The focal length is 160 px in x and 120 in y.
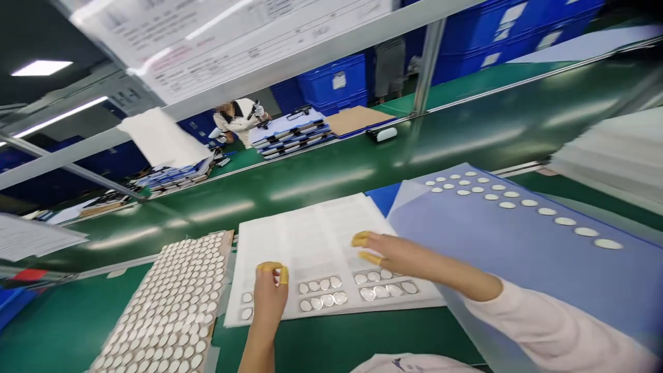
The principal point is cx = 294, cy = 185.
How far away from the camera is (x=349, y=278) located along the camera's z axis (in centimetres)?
39.5

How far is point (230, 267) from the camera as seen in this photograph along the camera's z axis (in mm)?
551

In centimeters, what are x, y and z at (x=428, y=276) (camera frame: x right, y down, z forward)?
(19.1, 17.2, 23.1)

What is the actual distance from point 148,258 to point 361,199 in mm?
974

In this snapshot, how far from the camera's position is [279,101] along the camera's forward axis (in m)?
3.676

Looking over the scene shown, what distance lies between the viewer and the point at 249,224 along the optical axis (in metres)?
0.612

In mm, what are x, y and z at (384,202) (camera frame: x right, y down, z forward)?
(298, 76, 540)

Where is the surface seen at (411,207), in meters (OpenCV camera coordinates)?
(0.341, 0.084, 0.472)

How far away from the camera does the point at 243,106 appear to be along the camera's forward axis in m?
1.217

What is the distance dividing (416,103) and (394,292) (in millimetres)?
1144

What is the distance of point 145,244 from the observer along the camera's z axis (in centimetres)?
121.8

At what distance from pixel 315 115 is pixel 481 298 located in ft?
3.687

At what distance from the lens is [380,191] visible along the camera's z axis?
23.67 inches

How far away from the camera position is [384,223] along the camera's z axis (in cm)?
46.5

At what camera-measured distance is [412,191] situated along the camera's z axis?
51.5cm

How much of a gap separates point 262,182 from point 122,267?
1.022 meters
